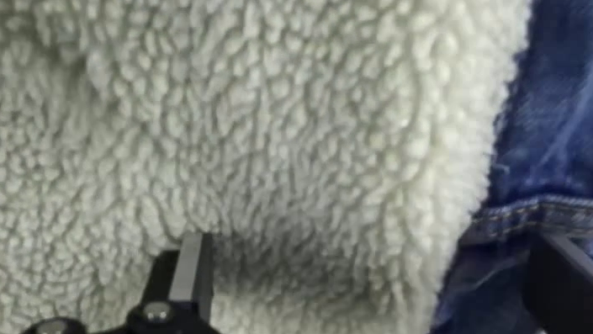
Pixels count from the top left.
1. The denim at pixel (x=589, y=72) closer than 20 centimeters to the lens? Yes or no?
yes
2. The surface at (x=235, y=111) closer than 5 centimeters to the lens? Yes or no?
no
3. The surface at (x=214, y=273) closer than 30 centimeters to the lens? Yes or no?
yes
